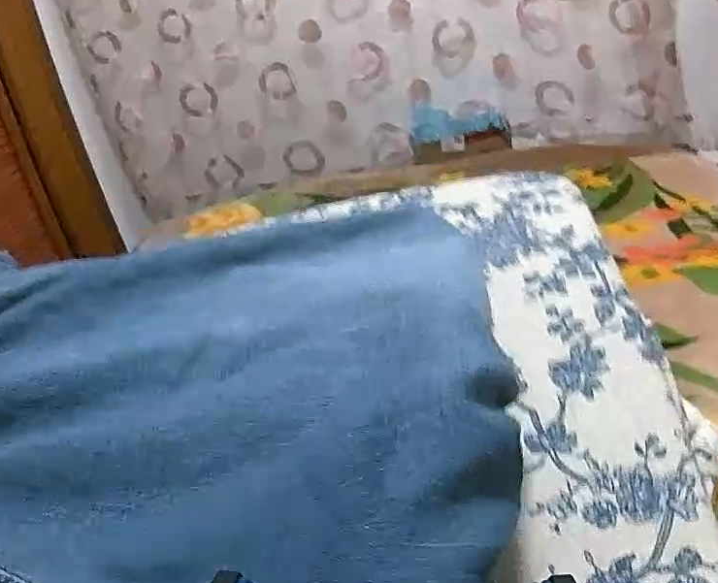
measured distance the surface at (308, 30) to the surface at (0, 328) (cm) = 190
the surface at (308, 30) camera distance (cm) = 193
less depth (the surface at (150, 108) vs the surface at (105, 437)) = surface at (105, 437)
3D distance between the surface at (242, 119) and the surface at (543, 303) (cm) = 199
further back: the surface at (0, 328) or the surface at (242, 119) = surface at (242, 119)
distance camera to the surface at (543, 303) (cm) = 29
